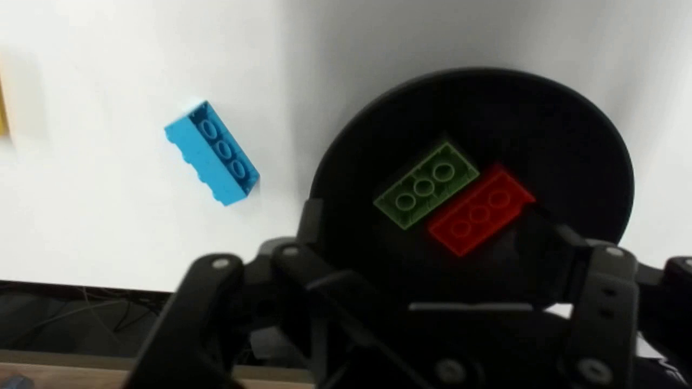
Q: How far should the jaws open to grab the green block @ (443, 173)?
A: 3 cm
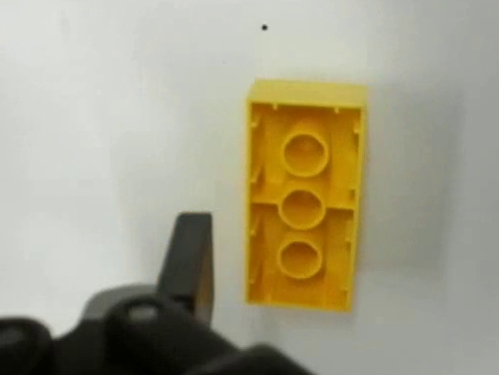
Q: How far should the jaws open to grab the yellow block?
A. 5 cm
B. 8 cm
C. 2 cm
D. 3 cm
A: D
